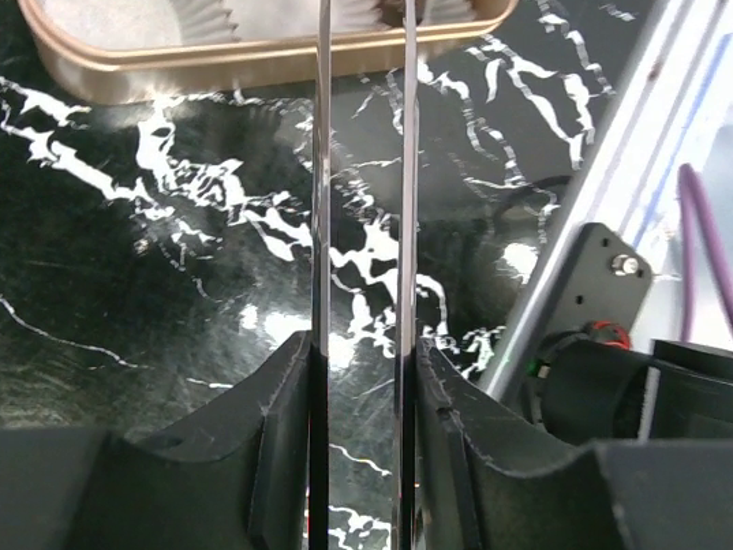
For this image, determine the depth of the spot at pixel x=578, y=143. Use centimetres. approximately 32.4 centimetres
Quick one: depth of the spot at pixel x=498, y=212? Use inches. approximately 11.9 inches
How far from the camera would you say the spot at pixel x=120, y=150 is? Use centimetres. approximately 21.5 centimetres
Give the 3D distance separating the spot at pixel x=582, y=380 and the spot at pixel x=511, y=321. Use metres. approximately 0.052 metres
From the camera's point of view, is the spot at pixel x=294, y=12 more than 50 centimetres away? no
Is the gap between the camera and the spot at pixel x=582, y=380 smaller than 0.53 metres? yes
